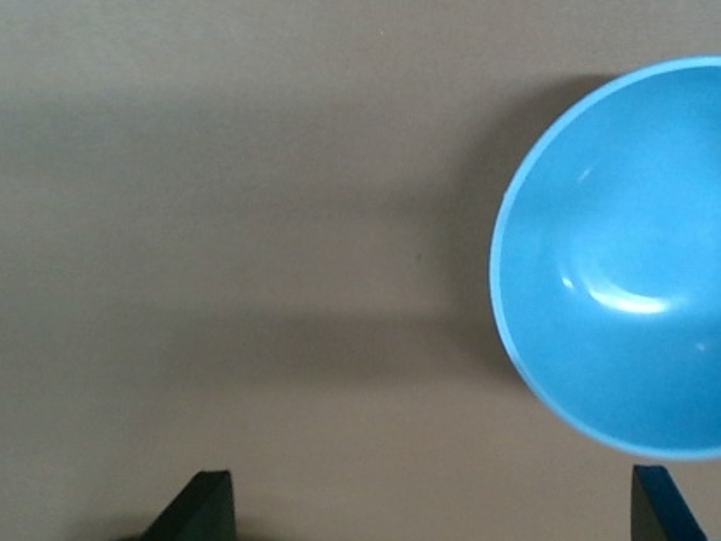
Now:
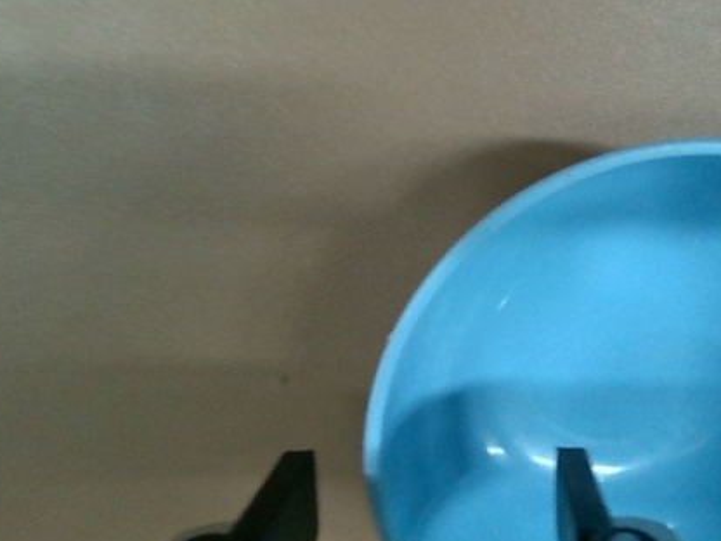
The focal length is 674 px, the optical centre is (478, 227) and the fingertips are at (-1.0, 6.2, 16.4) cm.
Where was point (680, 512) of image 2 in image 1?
[705, 333]
